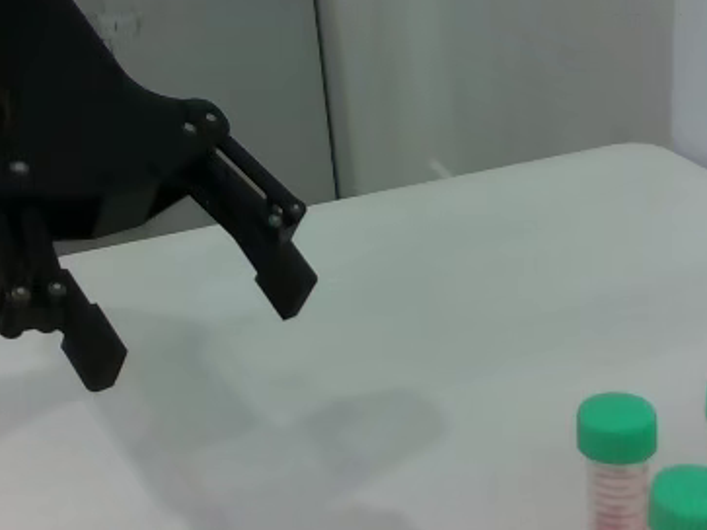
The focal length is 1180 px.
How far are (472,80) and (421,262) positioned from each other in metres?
1.02

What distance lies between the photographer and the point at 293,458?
0.54 meters

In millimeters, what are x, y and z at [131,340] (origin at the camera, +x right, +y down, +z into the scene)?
(-123, 42, 654)

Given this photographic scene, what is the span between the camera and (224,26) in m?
2.34

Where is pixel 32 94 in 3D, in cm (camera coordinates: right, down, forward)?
(-9.9, -5.3, 36.5)

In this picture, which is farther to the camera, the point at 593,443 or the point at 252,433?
the point at 252,433

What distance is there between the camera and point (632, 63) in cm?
128.0

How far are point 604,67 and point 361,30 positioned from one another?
33.65 inches

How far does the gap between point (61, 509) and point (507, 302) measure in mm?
277

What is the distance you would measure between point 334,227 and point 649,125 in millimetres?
600

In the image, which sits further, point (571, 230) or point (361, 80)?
point (361, 80)

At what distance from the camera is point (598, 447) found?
30.7cm

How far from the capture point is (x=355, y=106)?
7.429 ft

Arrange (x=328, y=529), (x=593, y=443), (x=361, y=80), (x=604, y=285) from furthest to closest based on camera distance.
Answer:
(x=361, y=80) → (x=604, y=285) → (x=328, y=529) → (x=593, y=443)

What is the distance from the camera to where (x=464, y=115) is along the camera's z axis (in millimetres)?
1760

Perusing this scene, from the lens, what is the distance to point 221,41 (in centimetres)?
235.6

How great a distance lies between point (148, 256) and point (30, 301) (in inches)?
16.75

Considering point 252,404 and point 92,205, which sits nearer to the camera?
point 92,205

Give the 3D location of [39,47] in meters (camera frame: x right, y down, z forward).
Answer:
(-0.100, -0.069, 0.376)

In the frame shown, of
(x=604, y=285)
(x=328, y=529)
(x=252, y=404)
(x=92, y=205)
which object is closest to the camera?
(x=92, y=205)

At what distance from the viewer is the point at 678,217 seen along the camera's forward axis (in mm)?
763

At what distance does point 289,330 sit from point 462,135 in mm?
1172

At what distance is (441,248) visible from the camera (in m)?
0.74
